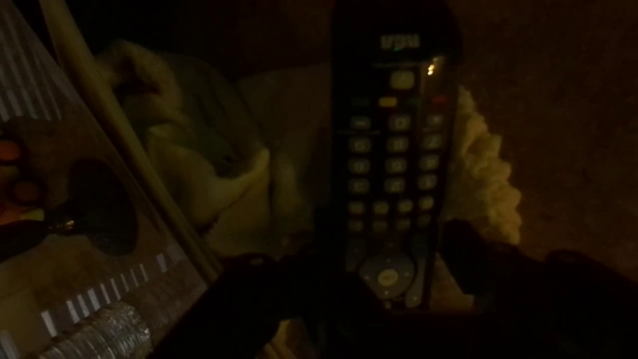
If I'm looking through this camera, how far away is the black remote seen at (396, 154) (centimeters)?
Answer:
13.4
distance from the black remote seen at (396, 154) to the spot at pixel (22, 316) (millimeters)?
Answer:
582
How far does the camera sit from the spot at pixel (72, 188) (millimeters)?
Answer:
337
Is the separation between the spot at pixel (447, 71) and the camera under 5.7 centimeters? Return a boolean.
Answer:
False
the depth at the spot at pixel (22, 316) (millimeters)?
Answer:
485
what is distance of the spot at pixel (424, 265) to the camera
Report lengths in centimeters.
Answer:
15.4
